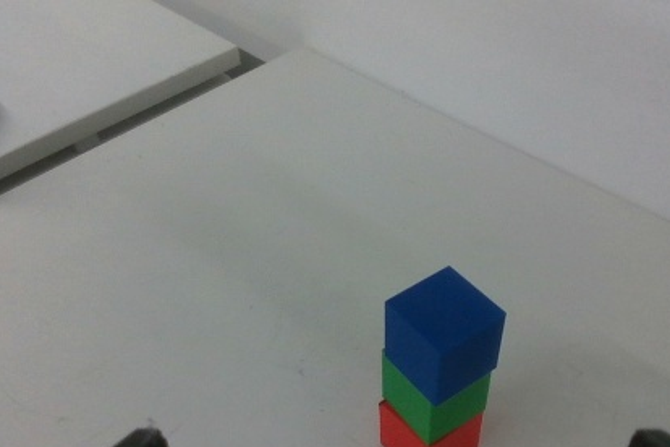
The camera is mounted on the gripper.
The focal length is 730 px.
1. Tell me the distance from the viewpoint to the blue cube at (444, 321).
~41.5 centimeters
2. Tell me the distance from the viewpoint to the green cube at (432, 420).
~44.6 centimeters
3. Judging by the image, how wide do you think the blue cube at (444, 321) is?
~6.7 centimeters
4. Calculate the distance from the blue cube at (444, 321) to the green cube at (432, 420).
~6.8 centimeters
